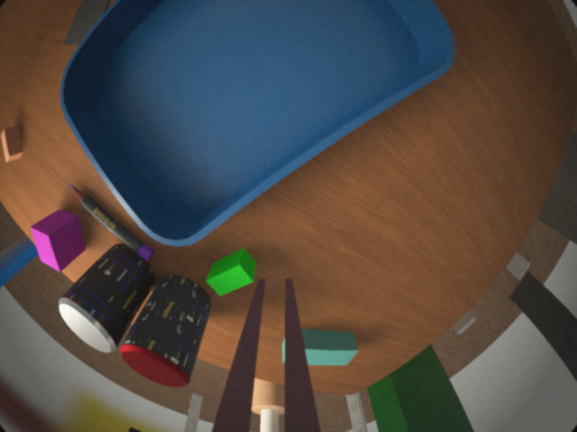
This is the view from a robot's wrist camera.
Prompt: Could you check if point x=501, y=101 is closer to the camera than 100 mm?
Response: No.

Prompt: What is the Euclidean distance between the tray at x=235, y=94 and the marker at x=114, y=225 in millimeters? No need to be exact.
Response: 186

Prompt: Which one's nearer, the block at x=232, y=272 or the tray at x=235, y=94?
Response: tray

Prompt: camera to point x=251, y=103 distance pls
I need it in millimeters. No need to be exact.
Response: 162

Prompt: How far are point x=251, y=103 and the block at x=232, y=272 from each other in millimeters? No need to be exact.
Response: 146

